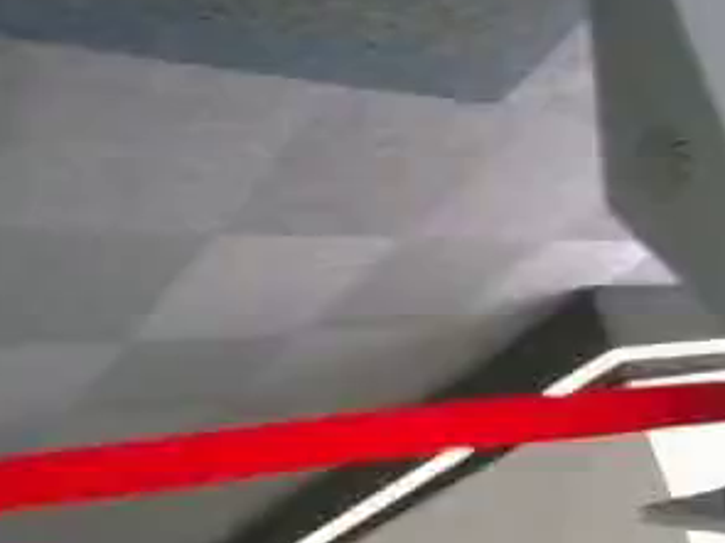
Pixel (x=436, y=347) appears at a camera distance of 315.8 centimetres.
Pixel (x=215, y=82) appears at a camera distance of 178.7 centimetres.
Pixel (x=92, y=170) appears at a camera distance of 190.7 centimetres.
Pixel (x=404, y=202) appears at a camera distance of 232.4 centimetres.
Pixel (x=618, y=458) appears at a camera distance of 298.6 centimetres.
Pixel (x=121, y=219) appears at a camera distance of 207.3 centimetres.
